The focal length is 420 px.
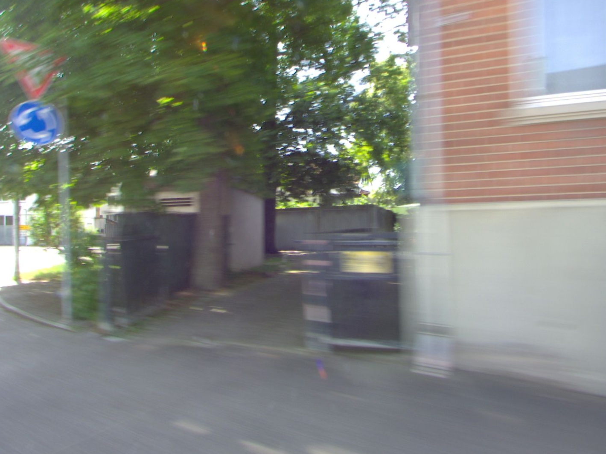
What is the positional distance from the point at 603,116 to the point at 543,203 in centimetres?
83

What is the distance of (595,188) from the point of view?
12.4 ft

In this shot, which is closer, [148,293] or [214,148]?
[148,293]

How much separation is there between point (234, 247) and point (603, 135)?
336 inches

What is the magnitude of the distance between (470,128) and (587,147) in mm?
937

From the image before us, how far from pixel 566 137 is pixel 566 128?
0.23 feet

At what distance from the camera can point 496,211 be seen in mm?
3892

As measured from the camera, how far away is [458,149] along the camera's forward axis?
4.05m

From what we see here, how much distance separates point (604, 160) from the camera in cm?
375

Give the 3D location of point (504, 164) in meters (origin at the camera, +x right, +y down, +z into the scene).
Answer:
(1.81, -0.54, 3.94)

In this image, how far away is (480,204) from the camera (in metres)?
3.99

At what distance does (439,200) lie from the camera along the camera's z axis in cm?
409

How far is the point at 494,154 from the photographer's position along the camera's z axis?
400 cm

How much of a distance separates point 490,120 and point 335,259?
2.08 metres

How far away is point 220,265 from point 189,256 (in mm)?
636

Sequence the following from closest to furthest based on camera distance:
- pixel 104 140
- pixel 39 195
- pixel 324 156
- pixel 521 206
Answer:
pixel 521 206 → pixel 104 140 → pixel 39 195 → pixel 324 156

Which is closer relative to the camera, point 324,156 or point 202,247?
point 202,247

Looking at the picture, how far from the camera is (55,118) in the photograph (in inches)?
227

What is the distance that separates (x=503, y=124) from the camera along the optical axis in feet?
13.0

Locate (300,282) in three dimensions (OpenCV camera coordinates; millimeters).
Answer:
(-77, 1175, 9248)

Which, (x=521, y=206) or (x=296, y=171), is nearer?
(x=521, y=206)

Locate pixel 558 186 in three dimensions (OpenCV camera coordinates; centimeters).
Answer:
(224, -34, 386)

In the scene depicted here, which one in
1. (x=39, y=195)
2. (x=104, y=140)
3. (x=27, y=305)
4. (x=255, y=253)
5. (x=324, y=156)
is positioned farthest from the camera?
(x=324, y=156)
